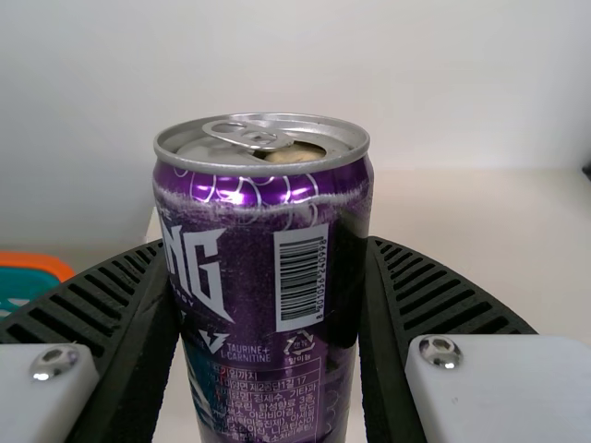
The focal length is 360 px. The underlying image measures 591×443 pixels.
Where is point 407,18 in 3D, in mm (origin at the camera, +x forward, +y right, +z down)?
(299, 94, -165)

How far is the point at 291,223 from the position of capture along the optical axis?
7.7 centimetres

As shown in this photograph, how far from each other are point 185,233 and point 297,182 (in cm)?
2.9

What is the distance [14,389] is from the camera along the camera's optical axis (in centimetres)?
6.0

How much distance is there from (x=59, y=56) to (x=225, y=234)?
331 millimetres

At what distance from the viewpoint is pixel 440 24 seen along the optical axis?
303mm

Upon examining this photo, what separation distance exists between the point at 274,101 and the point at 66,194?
27.8cm

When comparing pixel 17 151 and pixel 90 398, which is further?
pixel 17 151

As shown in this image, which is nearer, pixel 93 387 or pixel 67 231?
pixel 93 387

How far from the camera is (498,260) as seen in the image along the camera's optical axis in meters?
0.34

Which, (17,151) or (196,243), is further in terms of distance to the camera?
(17,151)

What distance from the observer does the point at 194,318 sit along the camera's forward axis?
9.4 centimetres

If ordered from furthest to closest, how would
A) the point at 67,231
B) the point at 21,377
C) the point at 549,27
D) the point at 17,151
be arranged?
the point at 67,231 > the point at 17,151 > the point at 549,27 > the point at 21,377

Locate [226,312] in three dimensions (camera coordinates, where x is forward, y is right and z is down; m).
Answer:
(0.087, -0.017, 0.023)

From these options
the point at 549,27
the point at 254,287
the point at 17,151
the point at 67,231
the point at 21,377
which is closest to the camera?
the point at 21,377

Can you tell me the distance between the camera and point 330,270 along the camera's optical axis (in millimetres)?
88

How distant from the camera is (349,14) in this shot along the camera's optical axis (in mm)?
295

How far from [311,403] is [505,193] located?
0.39m

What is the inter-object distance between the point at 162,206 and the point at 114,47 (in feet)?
0.95

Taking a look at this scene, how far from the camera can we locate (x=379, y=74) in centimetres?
33.5

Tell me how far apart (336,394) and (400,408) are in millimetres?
49

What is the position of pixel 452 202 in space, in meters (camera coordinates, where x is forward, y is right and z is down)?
(0.389, 0.170, -0.014)

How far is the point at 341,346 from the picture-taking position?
0.10 meters
